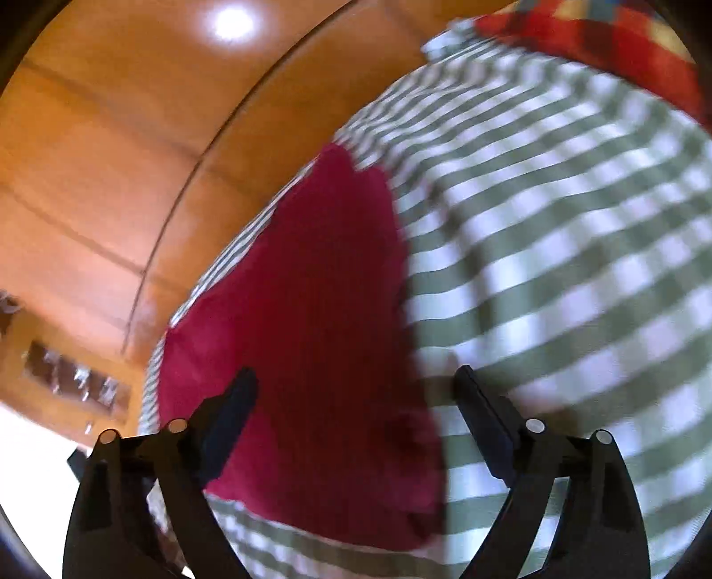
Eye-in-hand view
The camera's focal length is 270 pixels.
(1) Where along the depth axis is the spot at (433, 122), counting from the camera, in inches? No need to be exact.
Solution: 8 inches.
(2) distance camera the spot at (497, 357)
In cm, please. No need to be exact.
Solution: 10 centimeters.
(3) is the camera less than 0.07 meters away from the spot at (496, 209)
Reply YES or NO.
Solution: NO.
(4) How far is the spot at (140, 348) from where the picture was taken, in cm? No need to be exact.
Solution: 85 centimeters.
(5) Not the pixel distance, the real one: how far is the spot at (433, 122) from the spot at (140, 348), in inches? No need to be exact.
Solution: 47 inches.
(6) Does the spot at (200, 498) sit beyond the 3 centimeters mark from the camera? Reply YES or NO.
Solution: YES.
